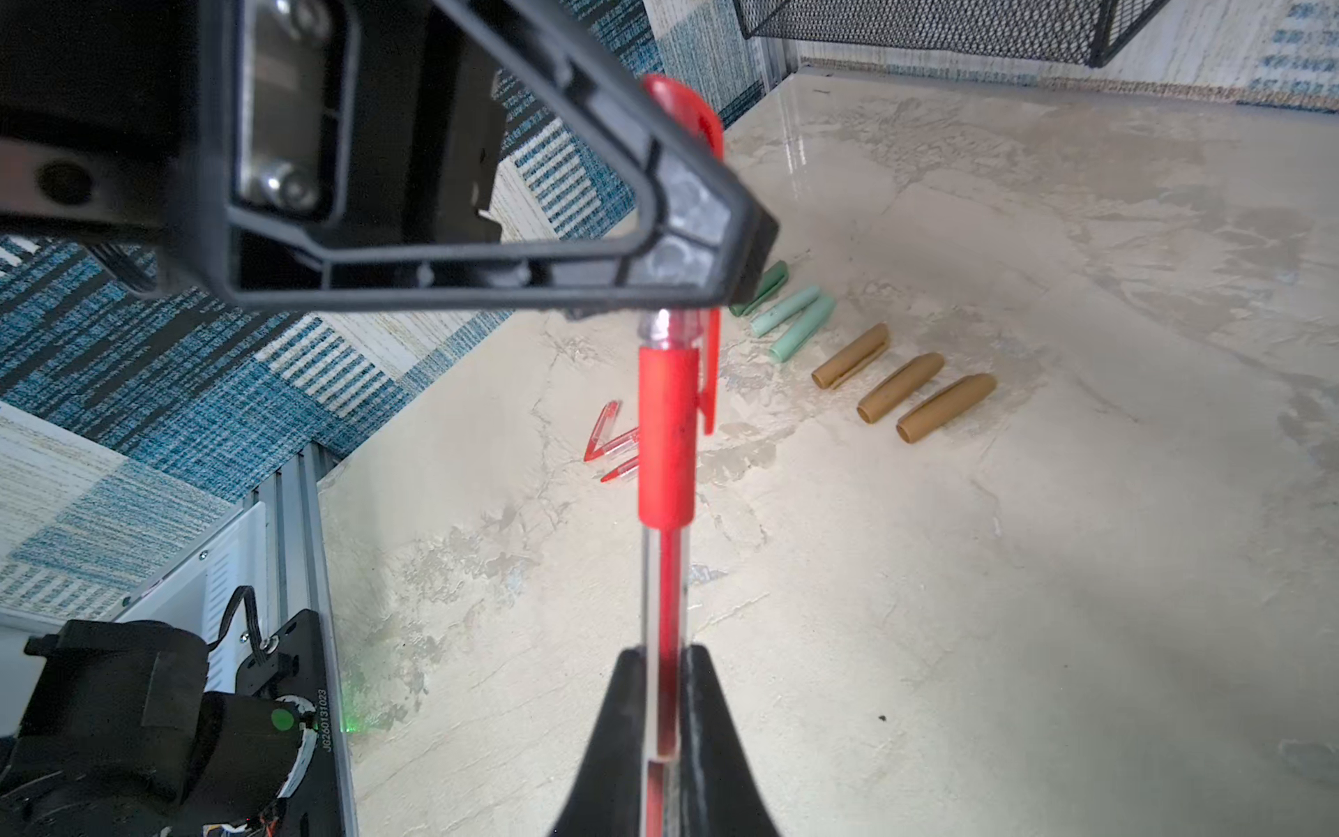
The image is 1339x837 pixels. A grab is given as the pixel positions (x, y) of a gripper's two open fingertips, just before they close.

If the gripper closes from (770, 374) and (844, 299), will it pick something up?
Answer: Yes

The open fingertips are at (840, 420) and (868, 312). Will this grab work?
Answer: No

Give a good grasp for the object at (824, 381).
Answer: [[835, 347], [874, 379]]

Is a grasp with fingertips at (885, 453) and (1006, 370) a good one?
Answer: Yes

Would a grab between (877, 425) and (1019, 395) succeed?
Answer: No

